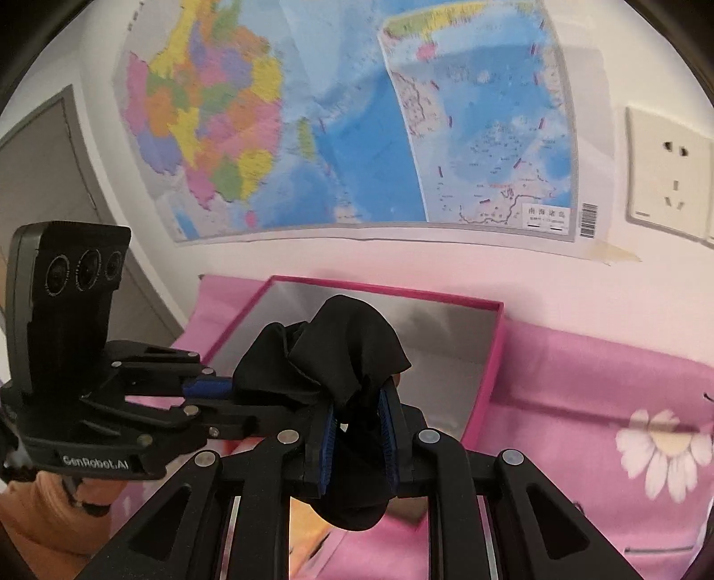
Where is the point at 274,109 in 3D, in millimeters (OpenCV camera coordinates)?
(-89, -214, 222)

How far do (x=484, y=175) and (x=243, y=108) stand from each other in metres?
0.274

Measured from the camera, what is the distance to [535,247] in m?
0.190

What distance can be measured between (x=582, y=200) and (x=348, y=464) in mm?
226

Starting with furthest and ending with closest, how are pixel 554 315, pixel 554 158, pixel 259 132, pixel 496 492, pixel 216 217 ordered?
pixel 216 217 > pixel 259 132 > pixel 554 315 > pixel 554 158 > pixel 496 492

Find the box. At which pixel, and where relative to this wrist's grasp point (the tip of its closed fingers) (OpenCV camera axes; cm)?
(486, 369), offset (8.3, 0.1, 3.6)

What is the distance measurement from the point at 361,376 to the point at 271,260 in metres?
0.367

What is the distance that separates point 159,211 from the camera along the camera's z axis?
0.596 meters

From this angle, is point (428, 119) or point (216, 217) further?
point (216, 217)

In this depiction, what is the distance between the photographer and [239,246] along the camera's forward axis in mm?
455

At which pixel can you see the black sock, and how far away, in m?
[344,356], 0.111 m

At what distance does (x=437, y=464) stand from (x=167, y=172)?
66.6 centimetres

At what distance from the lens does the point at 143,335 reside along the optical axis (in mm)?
1147

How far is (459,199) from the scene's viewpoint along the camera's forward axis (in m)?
0.203

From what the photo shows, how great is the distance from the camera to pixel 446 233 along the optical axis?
23.3 centimetres

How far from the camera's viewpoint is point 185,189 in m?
0.432

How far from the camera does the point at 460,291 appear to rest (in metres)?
0.270

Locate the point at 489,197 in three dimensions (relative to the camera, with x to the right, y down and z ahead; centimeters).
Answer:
(10.4, -9.1, 18.7)

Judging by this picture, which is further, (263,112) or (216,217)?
(216,217)

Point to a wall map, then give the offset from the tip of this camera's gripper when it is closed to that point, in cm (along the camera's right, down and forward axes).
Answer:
[348, 116], offset (-1.0, -20.8, 6.8)
